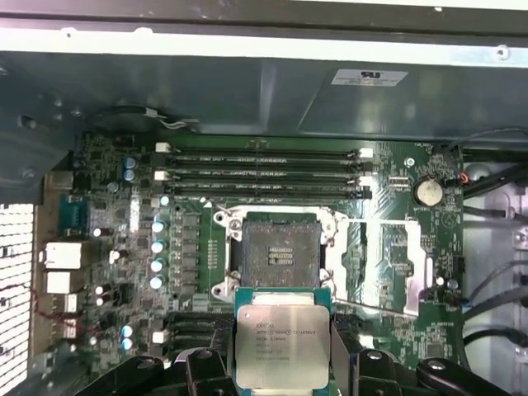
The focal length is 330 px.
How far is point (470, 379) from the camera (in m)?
0.10
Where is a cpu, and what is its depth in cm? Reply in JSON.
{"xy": [282, 341], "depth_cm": 14.9}
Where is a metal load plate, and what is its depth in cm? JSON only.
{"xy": [388, 259], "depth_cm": 25.3}
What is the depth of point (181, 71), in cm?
14.3
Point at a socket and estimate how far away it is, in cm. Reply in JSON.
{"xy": [276, 252], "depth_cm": 24.8}
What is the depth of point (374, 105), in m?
0.18
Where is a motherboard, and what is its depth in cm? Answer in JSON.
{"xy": [396, 214], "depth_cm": 25.4}
